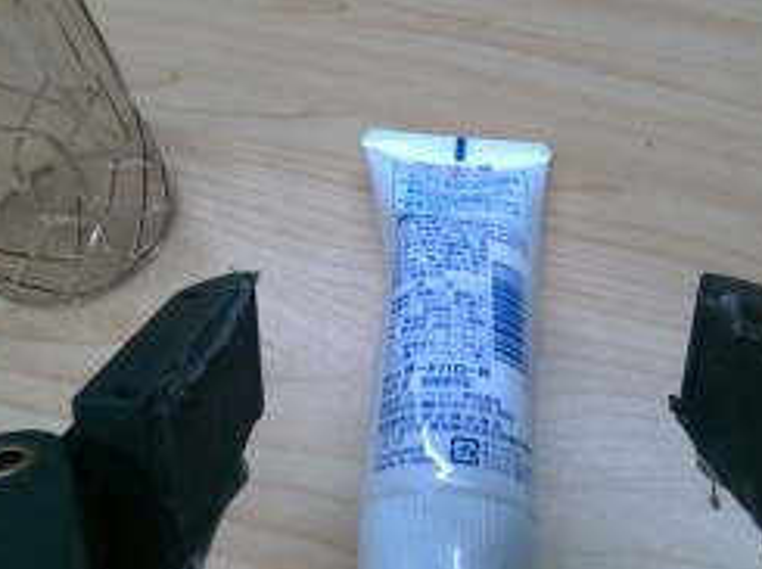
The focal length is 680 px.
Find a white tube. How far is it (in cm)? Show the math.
Location: (455, 374)
Endpoints: (373, 395), (529, 398)
Size in pixels = √((529 − 373)² + (398 − 395)²) = 156 px
Actual size ≈ 3.6 cm
Depth = focal length × actual size / size in pixels = 680 × 3.6 / 156 = 15.7 cm
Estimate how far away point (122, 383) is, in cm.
7.1
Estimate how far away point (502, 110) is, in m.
0.25
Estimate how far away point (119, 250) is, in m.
0.21
